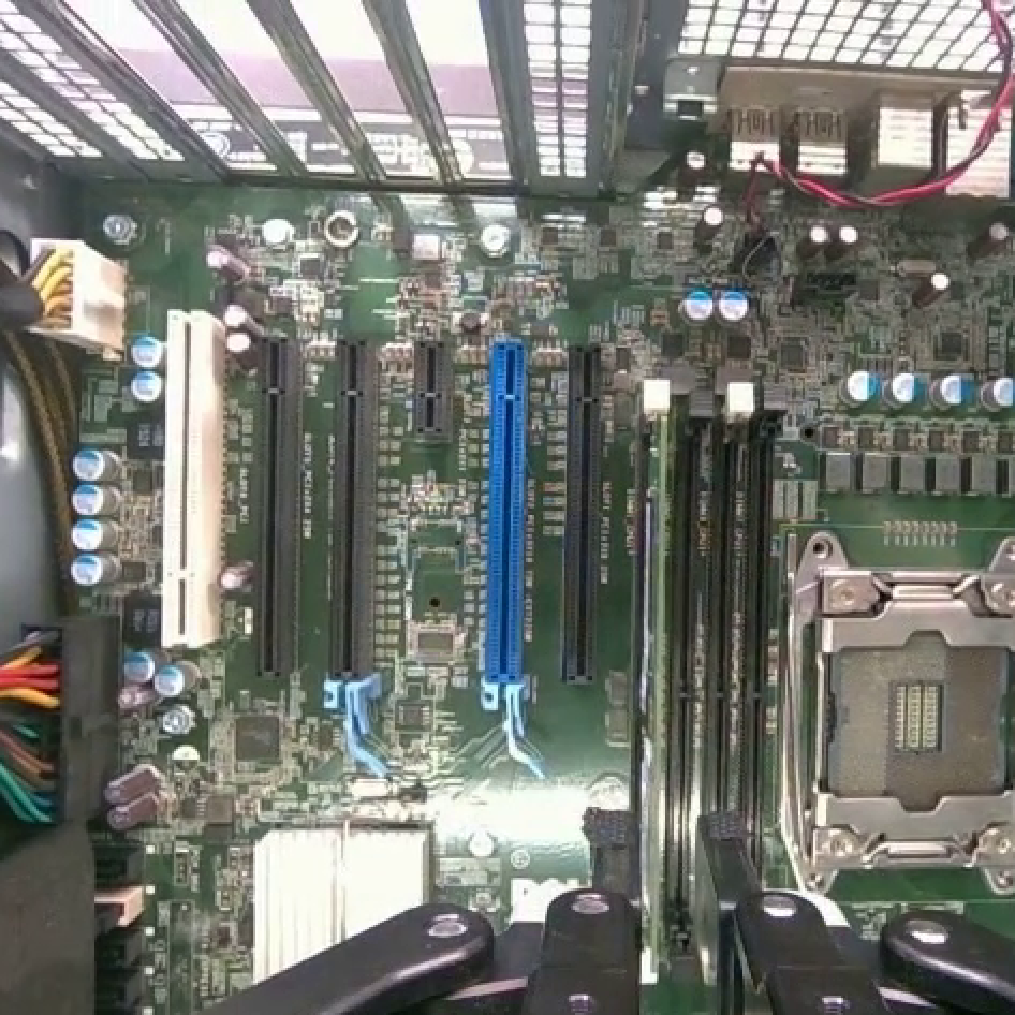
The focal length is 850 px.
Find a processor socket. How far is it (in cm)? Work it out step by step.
Pixel: (919, 756)
Edge pixels: (919, 866), (925, 569)
Size in the image = √((925 − 919)² + (866 − 569)²) = 297 px
Real size ≈ 8.4 cm
Distance from the camera = focal length × real size / size in the image = 850 × 8.4 / 297 = 24.0 cm
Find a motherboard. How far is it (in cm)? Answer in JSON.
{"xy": [829, 638], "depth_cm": 23.2}
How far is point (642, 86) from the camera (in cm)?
21.2
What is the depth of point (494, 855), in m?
0.23
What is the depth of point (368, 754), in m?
0.22
